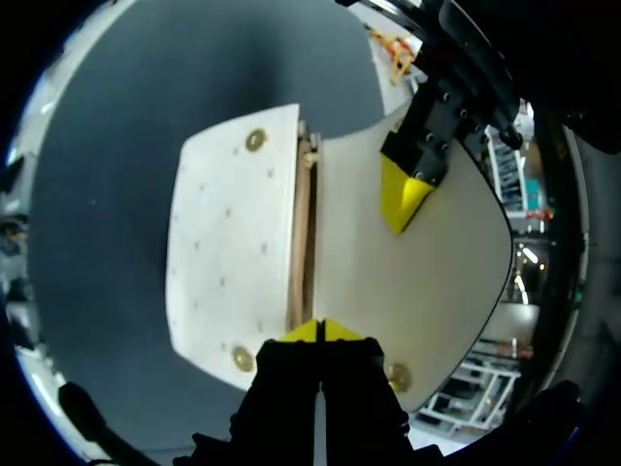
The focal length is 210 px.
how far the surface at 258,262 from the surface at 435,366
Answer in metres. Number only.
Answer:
0.113
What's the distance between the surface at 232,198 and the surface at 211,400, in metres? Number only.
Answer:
0.279
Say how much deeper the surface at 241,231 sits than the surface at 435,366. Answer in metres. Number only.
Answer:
0.042
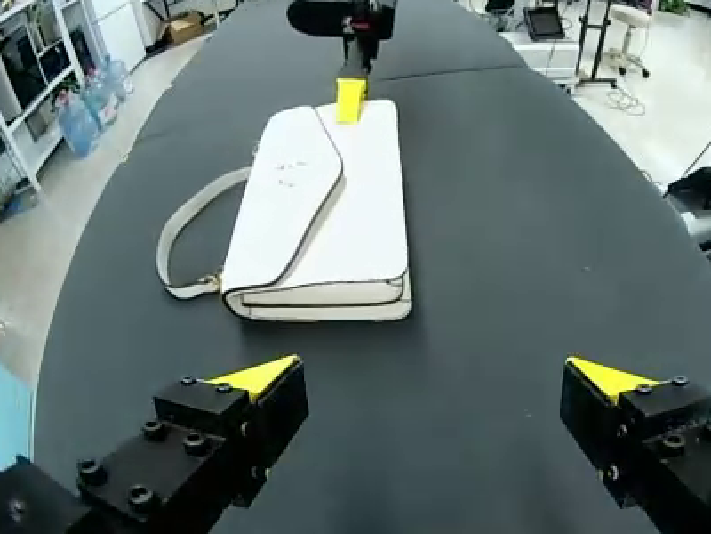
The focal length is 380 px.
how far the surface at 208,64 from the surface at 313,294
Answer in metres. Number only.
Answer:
0.736
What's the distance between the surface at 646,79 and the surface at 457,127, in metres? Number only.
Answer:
2.696
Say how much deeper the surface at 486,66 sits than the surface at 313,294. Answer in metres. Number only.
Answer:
0.263
